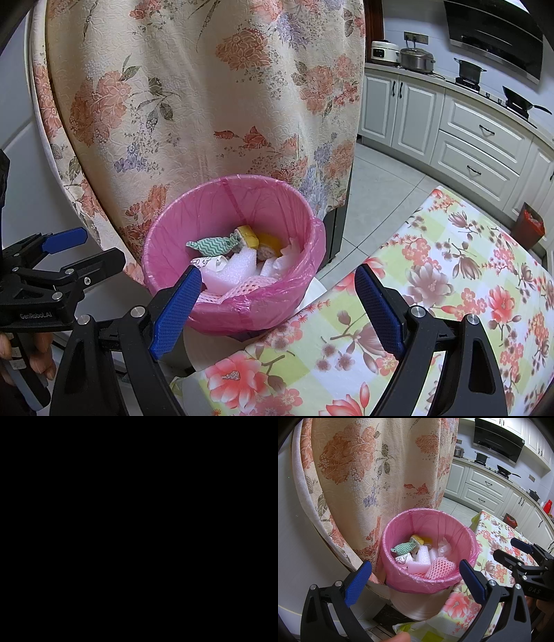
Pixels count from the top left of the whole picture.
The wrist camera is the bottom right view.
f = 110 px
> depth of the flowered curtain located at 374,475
The flowered curtain located at 374,475 is at a depth of 16.9 cm.
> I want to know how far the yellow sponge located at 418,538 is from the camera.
The range from the camera to the yellow sponge located at 418,538 is 37.8 cm.
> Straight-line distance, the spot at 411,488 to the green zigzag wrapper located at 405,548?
The green zigzag wrapper located at 405,548 lies at a distance from the spot at 411,488 of about 19.7 cm.
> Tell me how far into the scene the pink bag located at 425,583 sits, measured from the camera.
The pink bag located at 425,583 sits 17.5 cm from the camera.
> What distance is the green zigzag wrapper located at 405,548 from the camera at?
Along the camera's viewing axis, the green zigzag wrapper located at 405,548 is 34.6 cm out.
